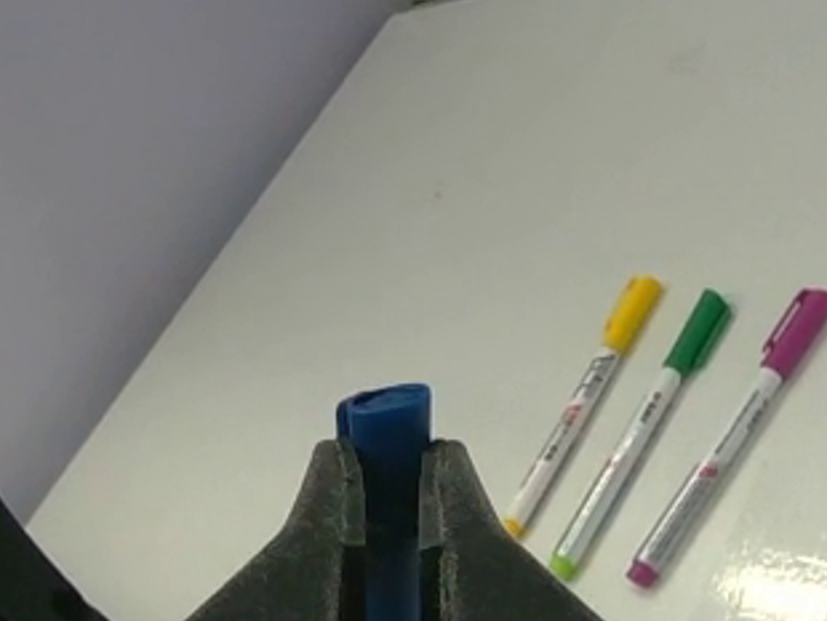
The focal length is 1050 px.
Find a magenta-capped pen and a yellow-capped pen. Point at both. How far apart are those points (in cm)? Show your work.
Magenta-capped pen: pixel (809, 310), depth ≈ 41.8 cm
Yellow-capped pen: pixel (638, 299), depth ≈ 48.4 cm
Difference across the image ≈ 5.4 cm
Depth difference = 48.4 - 41.8 = 6.6 cm
Distance = √(difference across the image² + depth difference²) = √(5.4² + 6.6²) = 8.5 cm
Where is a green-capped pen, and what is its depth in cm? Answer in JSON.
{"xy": [697, 337], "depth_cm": 44.9}
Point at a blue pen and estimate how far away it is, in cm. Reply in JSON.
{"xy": [382, 425], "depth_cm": 13.8}
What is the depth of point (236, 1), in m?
0.867
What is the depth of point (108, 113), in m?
0.809
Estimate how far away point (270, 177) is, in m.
0.903
